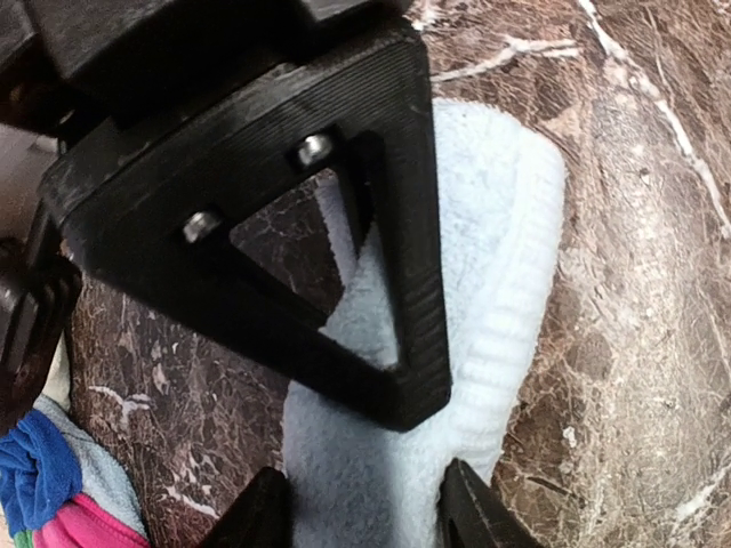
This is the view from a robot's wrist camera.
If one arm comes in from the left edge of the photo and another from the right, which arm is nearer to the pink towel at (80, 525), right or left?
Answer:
Left
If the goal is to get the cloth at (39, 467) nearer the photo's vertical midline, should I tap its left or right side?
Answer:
Left
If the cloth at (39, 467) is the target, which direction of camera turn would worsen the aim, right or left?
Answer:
Right
